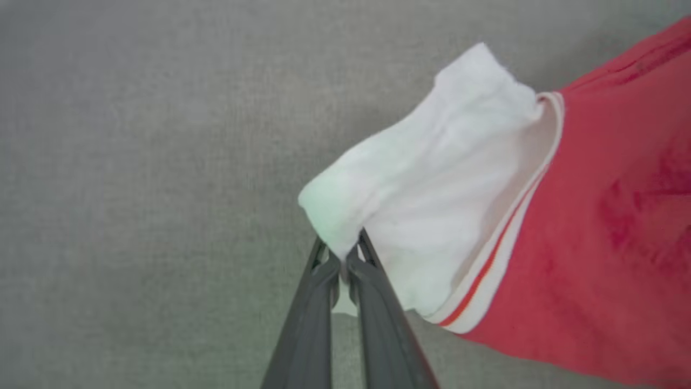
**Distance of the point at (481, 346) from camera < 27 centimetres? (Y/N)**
Y

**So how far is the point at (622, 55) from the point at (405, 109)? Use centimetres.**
19.8 centimetres

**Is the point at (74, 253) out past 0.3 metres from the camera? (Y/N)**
N

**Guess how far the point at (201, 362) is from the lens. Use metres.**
0.133 metres

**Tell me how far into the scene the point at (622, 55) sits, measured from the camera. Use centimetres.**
20.4 centimetres

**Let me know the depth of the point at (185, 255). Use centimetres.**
14.6 centimetres

